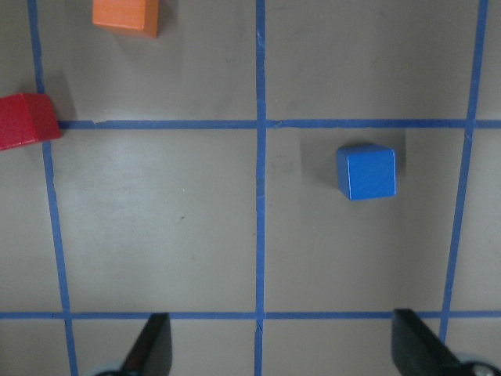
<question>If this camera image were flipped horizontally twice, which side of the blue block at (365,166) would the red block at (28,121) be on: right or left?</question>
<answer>left</answer>
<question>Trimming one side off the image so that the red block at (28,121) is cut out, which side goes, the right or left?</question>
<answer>left</answer>
